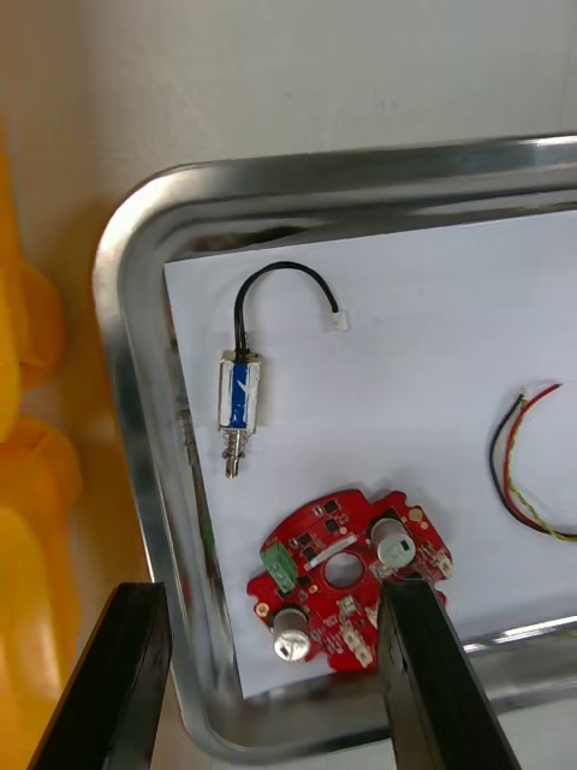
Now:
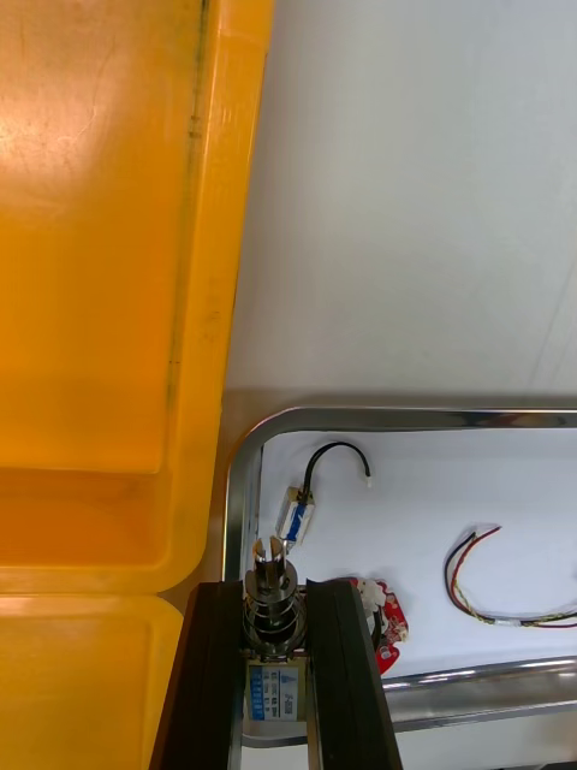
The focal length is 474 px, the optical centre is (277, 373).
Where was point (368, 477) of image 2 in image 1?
[337, 313]
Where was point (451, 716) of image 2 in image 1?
[546, 689]
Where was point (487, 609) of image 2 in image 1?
[567, 521]
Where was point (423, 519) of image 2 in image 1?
[439, 381]
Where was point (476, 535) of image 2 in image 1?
[525, 400]
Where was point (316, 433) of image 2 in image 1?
[242, 255]
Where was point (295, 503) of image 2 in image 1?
[228, 363]
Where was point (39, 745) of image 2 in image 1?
out of view
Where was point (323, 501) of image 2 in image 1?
[279, 366]
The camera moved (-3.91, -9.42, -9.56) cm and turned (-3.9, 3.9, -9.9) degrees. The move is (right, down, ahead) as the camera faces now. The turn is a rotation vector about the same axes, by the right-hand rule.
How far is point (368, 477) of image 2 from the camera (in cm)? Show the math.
In image 1: (337, 313)
Lens distortion: small
Without the rotation = (337, 313) rotated by (3.9, -3.9, 9.9) degrees = (317, 289)
Parallax in y = 289 - 477 = -188 px
Pixels from centre = 289 - 373 = -84 px
Depth = (focal length * move down - pixels from centre * move ahead) / parallax = (474 * (-9.42) - (-84) * (-9.56)) / (-188) = (-4465.08 - 803.04) / (-188) = -5268.12 / (-188) = 28.0 cm
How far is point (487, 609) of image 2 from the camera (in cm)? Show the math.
In image 1: (567, 521)
Lens distortion: small
Without the rotation = (567, 521) rotated by (3.9, -3.9, 9.9) degrees = (494, 524)
Parallax in y = 524 - 609 = -85 px
Pixels from centre = 524 - 373 = 151 px
Depth = (focal length * move down - pixels from centre * move ahead) / parallax = (474 * (-9.42) - 151 * (-9.56)) / (-85) = (-4465.08 - (-1443.56)) / (-85) = -3021.52 / (-85) = 35.5 cm
